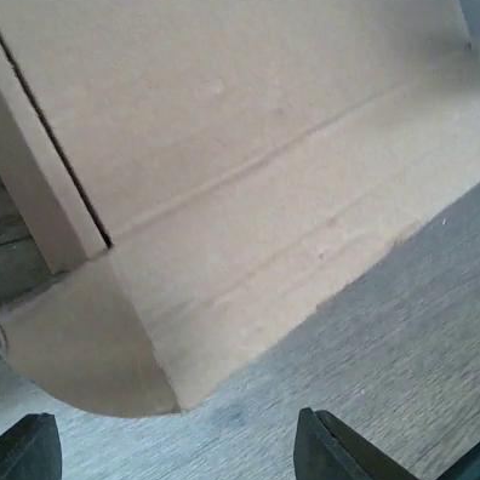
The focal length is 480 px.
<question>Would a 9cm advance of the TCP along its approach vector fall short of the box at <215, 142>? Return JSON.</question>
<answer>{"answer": false}</answer>
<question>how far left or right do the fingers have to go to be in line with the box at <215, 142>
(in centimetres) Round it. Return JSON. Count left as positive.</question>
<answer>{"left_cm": -1}</answer>
